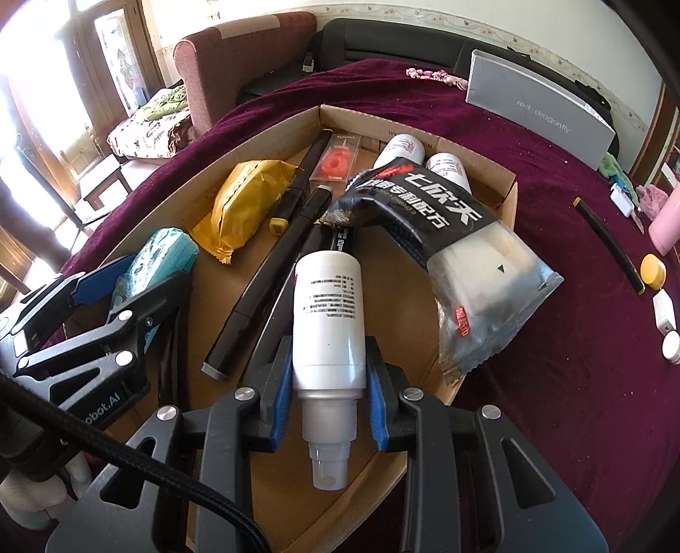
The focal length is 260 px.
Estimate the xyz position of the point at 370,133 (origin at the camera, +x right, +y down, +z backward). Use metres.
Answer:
(0.040, -0.133, -0.211)

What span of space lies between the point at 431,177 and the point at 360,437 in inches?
5.16

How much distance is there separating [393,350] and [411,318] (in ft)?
0.07

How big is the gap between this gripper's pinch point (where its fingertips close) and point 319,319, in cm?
3.7

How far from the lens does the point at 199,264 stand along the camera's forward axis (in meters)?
0.16

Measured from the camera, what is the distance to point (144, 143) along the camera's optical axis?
4.221ft

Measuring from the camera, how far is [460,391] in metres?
0.12

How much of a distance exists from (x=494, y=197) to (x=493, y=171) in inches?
0.90

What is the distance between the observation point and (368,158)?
0.677 ft

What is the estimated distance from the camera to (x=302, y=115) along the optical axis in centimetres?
21.1

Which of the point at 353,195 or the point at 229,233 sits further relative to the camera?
the point at 229,233

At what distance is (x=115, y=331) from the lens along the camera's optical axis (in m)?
0.08

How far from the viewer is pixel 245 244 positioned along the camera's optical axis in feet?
0.55

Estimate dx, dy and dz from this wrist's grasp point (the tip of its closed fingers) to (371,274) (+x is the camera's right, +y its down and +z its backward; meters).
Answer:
(0.025, -0.040, -0.021)

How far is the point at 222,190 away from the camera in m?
0.17

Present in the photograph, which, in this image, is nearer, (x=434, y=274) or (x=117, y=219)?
(x=434, y=274)

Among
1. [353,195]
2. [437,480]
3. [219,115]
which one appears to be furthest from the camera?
[219,115]

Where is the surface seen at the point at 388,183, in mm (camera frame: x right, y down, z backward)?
(29, -45, -115)

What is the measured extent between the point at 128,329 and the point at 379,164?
0.581 ft

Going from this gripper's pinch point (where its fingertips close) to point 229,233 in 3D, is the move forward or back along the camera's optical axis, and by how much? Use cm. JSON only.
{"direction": "forward", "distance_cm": 2.2}

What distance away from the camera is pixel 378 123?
199 mm

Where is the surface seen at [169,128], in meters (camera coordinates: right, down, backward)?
(-0.922, -0.885, -1.140)

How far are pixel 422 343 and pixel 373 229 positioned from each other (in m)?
0.08

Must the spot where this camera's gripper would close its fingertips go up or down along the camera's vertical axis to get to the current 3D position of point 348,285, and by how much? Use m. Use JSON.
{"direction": "up", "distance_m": 0.034}

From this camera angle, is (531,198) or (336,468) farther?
(531,198)

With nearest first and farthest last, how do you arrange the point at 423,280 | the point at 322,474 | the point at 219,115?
the point at 322,474, the point at 423,280, the point at 219,115

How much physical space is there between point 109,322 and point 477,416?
0.16 meters
